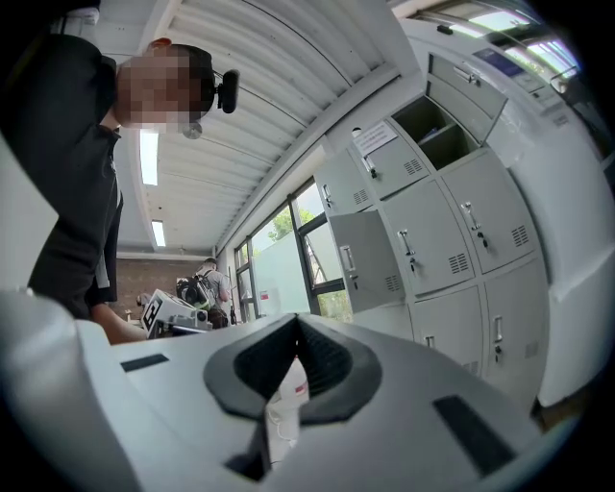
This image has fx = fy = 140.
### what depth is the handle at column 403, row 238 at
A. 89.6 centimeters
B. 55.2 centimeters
B. 55.2 centimeters

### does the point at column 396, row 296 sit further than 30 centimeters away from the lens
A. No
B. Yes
B. Yes

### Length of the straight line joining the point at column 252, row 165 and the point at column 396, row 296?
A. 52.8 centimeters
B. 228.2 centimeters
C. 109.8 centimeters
B. 228.2 centimeters

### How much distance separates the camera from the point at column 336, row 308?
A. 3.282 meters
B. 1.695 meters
B. 1.695 meters

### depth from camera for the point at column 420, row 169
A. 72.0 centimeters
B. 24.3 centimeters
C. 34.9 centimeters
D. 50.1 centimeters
D. 50.1 centimeters

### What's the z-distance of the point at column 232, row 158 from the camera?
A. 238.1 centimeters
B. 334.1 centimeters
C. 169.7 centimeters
C. 169.7 centimeters

